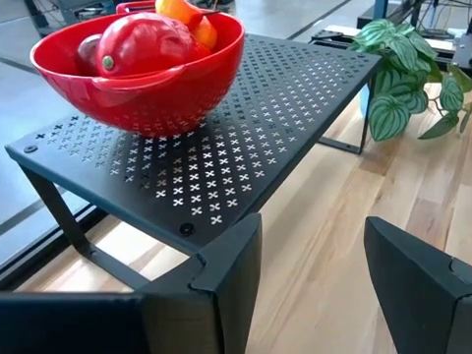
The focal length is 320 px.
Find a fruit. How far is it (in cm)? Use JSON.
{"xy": [147, 44], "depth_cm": 19.4}
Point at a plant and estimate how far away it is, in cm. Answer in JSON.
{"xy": [388, 39], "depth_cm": 42.0}
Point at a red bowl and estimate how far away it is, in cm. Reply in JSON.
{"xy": [157, 103], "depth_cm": 20.4}
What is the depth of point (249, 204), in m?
0.206
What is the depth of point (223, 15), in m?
0.279
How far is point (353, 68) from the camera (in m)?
0.354
